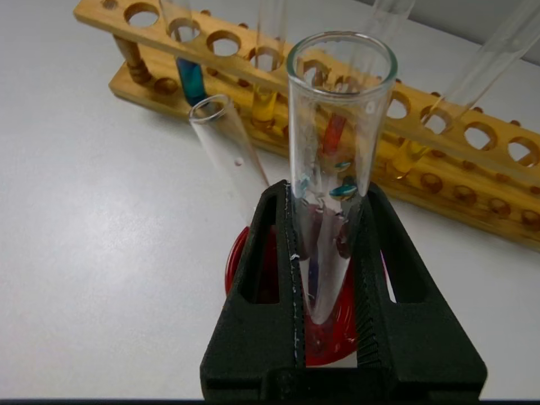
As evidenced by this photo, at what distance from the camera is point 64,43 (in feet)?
1.143

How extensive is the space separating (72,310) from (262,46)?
0.699 feet

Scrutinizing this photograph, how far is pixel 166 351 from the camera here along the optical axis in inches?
9.68

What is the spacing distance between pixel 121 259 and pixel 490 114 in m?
0.357

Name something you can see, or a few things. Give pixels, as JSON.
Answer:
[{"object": "emptied tube", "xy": [333, 157]}]

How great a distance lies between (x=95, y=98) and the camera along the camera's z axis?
0.325 metres

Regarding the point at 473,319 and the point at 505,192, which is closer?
the point at 473,319

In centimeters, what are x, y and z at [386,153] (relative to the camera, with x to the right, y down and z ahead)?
(9.7, -4.1, 30.2)

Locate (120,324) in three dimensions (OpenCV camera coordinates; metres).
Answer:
(-0.100, 0.082, 0.251)

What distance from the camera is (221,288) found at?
0.266 metres

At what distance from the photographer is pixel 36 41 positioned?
347mm

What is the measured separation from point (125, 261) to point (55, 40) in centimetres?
22.8

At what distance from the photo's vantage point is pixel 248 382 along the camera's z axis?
7.7 centimetres

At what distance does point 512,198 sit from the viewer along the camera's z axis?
294mm

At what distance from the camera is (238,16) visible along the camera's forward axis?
37.9 centimetres

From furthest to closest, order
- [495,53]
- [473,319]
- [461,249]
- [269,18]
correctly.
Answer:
[461,249], [473,319], [269,18], [495,53]

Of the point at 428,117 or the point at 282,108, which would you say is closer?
the point at 428,117

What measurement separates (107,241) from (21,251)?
57mm
